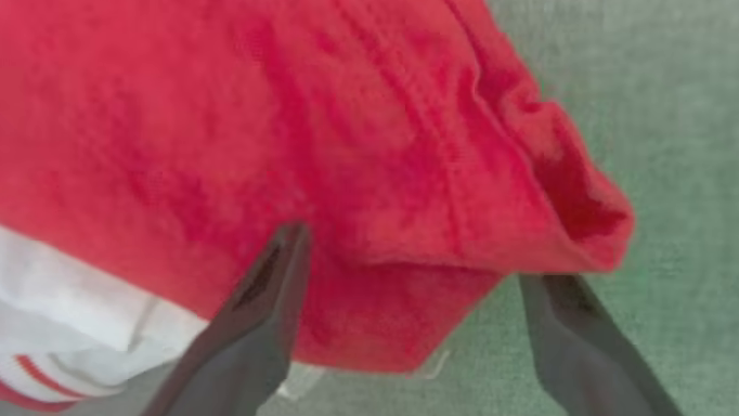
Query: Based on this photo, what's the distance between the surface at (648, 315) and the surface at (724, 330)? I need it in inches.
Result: 0.6 inches.
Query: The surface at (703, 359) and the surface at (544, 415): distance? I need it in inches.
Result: 1.5 inches.
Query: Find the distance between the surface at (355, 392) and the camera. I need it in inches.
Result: 5.6 inches.
